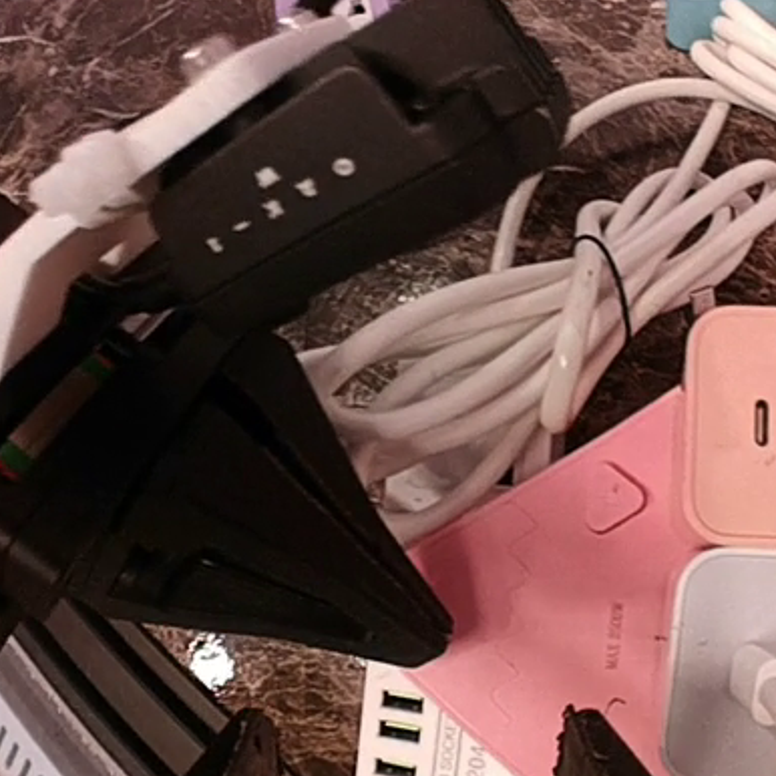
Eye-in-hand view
[request] Measuring x from the photo's centre, increasing to the left, is the pink power strip at (x=553, y=577)'s horizontal error negative or positive?
[reply] Negative
[request] To centre the pink power strip at (x=553, y=577) by trimming the frame, which side should I trim, right or left?
[reply] Left
